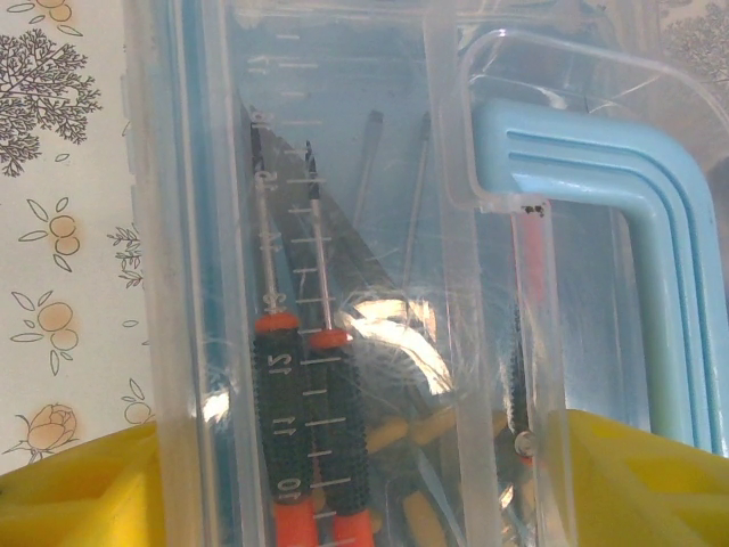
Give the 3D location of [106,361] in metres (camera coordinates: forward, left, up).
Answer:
(0.183, 0.109, -0.036)

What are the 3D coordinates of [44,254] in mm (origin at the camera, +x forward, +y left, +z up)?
(179, 132, 8)

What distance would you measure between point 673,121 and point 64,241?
1.041ft

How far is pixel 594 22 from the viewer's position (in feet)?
0.793

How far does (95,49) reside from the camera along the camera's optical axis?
0.186 metres

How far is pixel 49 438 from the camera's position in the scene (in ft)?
0.581

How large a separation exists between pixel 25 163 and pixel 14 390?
0.092 meters

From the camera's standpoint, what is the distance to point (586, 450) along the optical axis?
0.077 meters

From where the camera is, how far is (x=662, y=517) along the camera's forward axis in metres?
0.058

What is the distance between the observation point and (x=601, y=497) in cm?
7.2

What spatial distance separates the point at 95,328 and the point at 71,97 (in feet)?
0.319

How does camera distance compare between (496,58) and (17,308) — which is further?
(496,58)

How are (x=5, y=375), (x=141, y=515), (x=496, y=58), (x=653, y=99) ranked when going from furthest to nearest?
(x=653, y=99) > (x=496, y=58) > (x=5, y=375) > (x=141, y=515)

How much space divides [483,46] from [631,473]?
0.217m

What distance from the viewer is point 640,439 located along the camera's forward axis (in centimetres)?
7.6

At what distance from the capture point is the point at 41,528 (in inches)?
2.25

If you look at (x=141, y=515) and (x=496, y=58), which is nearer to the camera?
(x=141, y=515)
